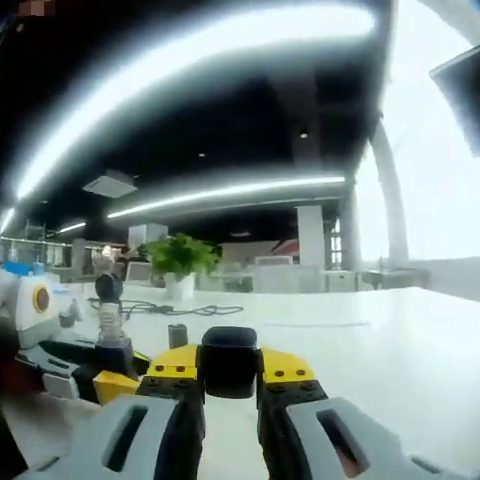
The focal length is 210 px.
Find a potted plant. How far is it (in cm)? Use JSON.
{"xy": [179, 255], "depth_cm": 88.6}
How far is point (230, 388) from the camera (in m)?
0.091
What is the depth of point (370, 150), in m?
2.488
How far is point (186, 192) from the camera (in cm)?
419.8
